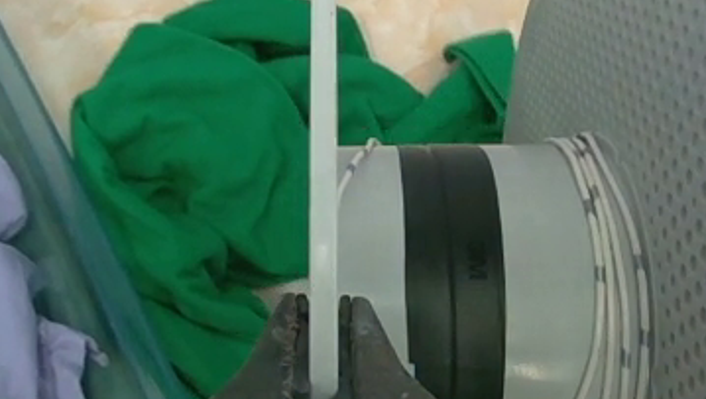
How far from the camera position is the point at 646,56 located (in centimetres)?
15.5

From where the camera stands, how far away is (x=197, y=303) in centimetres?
37.2

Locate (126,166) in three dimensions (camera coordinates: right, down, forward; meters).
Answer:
(-0.109, -0.016, 0.405)

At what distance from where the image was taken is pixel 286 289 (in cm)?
43.2

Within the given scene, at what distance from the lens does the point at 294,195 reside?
16.26 inches

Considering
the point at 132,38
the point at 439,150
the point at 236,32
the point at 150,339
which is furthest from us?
the point at 236,32

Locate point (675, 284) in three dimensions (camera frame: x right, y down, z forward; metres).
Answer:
(0.055, 0.014, 0.146)

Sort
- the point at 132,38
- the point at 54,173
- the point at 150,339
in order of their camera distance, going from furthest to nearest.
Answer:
the point at 132,38 → the point at 54,173 → the point at 150,339

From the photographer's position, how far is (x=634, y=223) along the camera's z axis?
6.35 inches

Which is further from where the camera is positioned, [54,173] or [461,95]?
[461,95]

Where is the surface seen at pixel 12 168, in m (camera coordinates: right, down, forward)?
(-0.183, -0.017, 0.449)

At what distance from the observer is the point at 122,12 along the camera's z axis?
51.9 cm

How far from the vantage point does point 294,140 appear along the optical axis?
16.69 inches

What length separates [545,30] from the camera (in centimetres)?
21.0

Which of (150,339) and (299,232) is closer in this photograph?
(150,339)

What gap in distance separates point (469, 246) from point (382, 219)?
17mm

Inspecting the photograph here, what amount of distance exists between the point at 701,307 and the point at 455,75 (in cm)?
33.5

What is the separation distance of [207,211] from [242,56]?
83mm

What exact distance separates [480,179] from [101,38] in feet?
1.292

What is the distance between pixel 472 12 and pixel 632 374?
388mm

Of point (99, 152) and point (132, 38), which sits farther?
point (132, 38)

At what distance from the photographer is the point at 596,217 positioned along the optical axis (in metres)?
0.165

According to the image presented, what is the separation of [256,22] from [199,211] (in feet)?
0.406
